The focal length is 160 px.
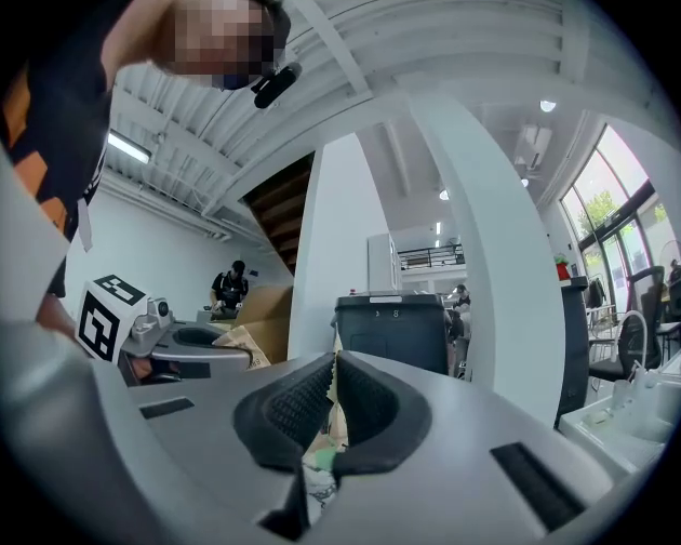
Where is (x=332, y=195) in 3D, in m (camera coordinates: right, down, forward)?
(-0.066, -0.626, 1.239)

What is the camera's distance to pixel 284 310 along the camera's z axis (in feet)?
3.241

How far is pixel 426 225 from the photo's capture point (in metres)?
5.228

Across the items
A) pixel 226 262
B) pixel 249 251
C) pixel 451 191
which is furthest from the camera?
pixel 249 251

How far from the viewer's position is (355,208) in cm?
166.1

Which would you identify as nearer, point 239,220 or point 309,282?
point 309,282

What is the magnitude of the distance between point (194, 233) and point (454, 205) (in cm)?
379.5

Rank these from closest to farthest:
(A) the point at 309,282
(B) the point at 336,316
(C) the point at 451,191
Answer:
(C) the point at 451,191
(B) the point at 336,316
(A) the point at 309,282

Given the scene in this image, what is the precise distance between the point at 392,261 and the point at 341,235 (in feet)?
2.542

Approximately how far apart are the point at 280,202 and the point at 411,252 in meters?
5.294

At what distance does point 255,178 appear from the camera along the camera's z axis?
5.160 feet

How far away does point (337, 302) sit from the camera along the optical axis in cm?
73.4

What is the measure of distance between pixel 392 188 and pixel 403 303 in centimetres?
552.2

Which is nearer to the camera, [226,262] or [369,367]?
[369,367]

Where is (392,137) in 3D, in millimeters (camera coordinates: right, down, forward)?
(1321, -3386, 3287)

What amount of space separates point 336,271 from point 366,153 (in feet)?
14.253

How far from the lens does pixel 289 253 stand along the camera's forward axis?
8.415ft

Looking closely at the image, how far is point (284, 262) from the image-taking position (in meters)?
2.576

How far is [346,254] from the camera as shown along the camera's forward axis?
53.27 inches

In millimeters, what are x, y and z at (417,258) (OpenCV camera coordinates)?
(2910, -505, 5774)

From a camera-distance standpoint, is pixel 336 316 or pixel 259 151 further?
pixel 259 151

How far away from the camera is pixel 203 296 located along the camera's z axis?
2552 mm

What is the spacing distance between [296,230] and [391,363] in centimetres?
229.9
